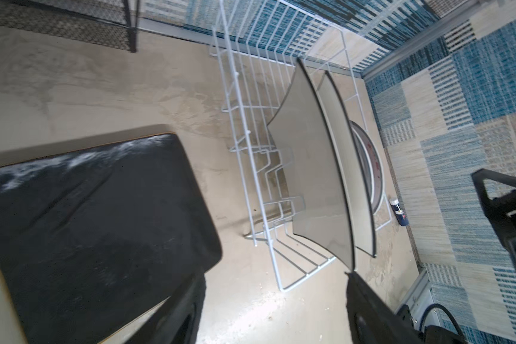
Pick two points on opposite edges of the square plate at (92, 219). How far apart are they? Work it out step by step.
True size ~ 20.5 cm
Opposite edges: (70, 151), (134, 319)
Size in pixels = sqrt((134 - 70)**2 + (319 - 151)**2) = 180 px
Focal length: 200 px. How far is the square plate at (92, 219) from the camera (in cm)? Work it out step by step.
Distance from the camera = focal length * true size / size in pixels = 200 * 20.5 / 180 = 22.8 cm
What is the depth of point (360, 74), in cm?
80.3
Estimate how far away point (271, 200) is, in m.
0.412
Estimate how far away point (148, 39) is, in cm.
33.7
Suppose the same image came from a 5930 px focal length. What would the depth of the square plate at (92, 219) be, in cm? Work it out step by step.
Distance from the camera = focal length * true size / size in pixels = 5930 * 20.5 / 180 = 675.4 cm
